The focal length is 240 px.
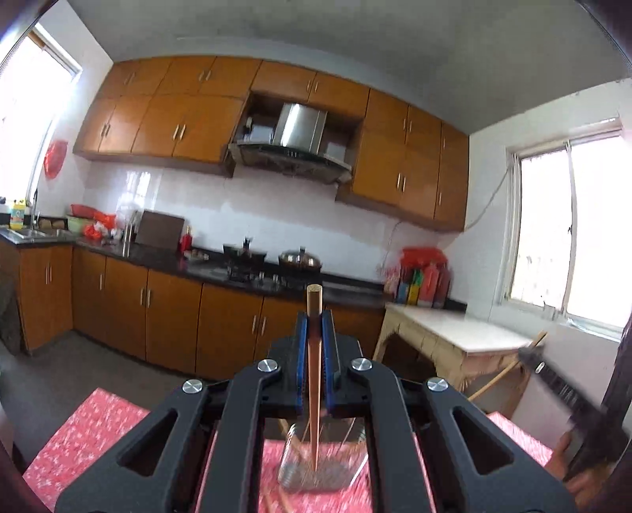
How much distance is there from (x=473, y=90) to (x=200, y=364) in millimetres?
2791

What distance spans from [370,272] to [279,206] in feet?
3.074

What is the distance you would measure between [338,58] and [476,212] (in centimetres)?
173.6

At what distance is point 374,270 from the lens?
81.36 inches

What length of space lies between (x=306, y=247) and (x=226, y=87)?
4.656 ft

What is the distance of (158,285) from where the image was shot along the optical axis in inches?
48.33

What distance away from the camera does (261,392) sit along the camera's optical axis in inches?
2.59

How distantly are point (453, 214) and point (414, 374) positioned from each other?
4.335 ft

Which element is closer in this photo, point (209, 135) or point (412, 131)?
point (209, 135)

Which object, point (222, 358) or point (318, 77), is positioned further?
point (318, 77)

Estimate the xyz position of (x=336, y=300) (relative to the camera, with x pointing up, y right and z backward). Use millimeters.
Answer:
(-266, 125, -1446)

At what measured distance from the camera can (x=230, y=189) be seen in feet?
5.920

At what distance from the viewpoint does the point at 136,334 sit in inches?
47.68

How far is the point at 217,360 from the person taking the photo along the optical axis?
133.0 centimetres

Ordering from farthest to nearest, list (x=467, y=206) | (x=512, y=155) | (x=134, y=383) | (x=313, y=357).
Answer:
(x=467, y=206) > (x=512, y=155) > (x=134, y=383) > (x=313, y=357)

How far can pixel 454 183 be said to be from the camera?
1781 millimetres

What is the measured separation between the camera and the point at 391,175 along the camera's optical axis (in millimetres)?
1657

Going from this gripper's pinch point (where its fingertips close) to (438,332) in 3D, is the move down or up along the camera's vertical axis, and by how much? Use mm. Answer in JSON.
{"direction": "down", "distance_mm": 297}

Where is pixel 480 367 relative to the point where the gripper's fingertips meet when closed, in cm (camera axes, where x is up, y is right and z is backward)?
(-41.8, 67.2, -62.1)

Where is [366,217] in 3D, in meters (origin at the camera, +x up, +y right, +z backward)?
(0.332, 0.433, -2.029)

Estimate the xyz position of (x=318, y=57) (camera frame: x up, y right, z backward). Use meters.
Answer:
(1.631, 0.022, -1.498)

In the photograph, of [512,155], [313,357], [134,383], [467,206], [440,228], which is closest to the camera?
[313,357]

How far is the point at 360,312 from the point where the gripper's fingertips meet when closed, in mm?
1400

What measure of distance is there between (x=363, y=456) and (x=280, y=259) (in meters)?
1.391

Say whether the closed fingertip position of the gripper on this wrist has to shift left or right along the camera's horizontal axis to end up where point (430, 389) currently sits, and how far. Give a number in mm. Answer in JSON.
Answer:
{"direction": "right", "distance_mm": 36}

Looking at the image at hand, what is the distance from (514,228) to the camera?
1344mm

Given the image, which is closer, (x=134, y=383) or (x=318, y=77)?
(x=134, y=383)
